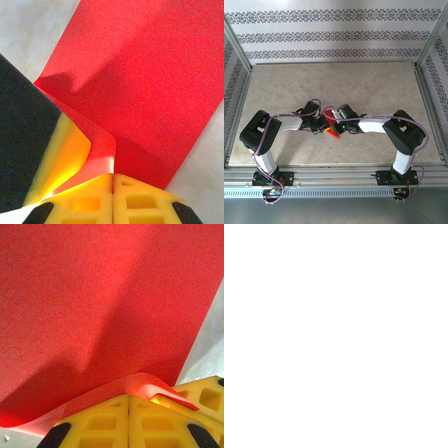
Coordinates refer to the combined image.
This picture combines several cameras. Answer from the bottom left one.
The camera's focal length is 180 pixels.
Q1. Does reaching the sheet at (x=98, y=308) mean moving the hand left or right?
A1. I'm going with left.

